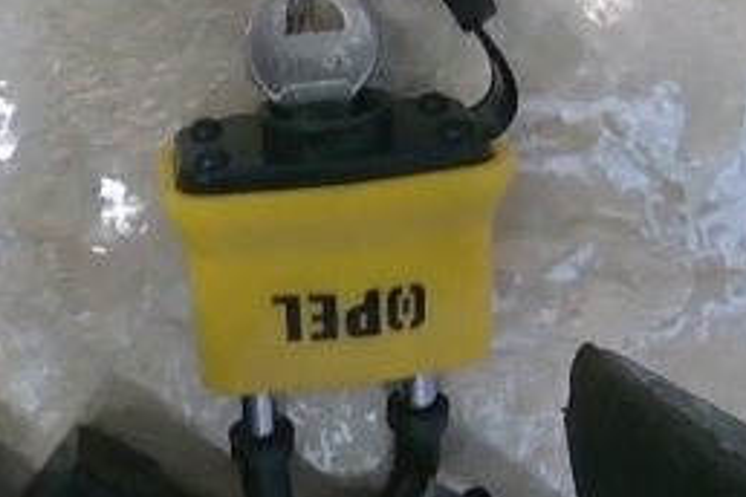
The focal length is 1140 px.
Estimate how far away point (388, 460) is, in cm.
20.0
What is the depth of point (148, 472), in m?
0.193
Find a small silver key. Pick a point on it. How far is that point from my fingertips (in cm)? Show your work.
Where the fingertips would meet: at (240, 374), depth ≈ 14.9 cm
Small silver key: at (322, 62), depth ≈ 16.2 cm
Forward = object depth − fingertip depth = 16.2 − 14.9 = 1.3 cm
Right of the fingertips ≈ 1.2 cm
Down from the fingertips ≈ -4.3 cm
Total distance = √(forward² + right² + down²) = √(1.3² + 1.2² + (-4.3)²) = 4.6 cm
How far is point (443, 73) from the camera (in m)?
0.177
